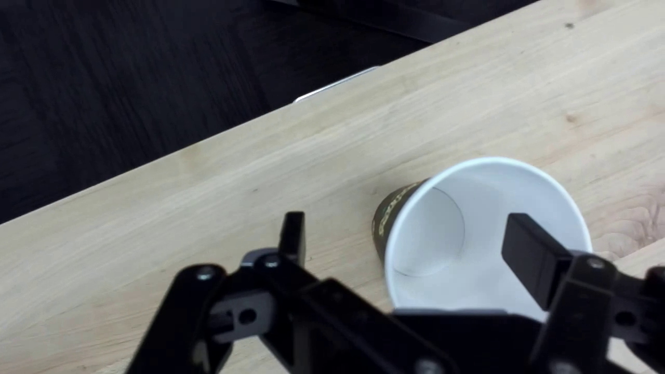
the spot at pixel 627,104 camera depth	0.275 meters
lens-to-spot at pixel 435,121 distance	0.263 meters
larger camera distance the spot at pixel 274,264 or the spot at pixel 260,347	the spot at pixel 260,347
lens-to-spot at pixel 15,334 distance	0.241 meters
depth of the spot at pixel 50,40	1.020 meters
